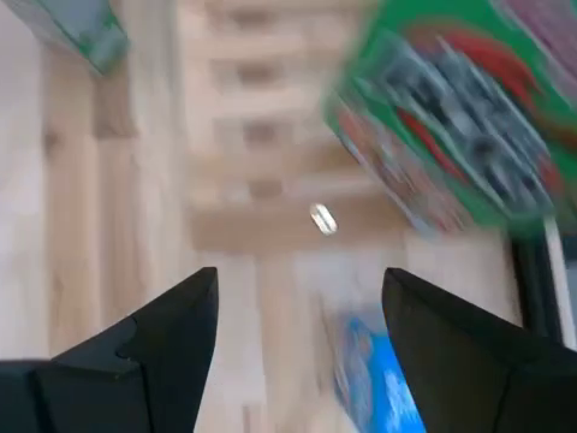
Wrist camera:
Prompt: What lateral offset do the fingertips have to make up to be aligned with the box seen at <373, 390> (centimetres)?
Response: 5.1 centimetres right

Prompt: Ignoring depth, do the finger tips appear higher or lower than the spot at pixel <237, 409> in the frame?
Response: Higher

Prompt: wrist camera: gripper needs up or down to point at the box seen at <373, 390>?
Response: Down

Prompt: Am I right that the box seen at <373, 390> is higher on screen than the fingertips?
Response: No

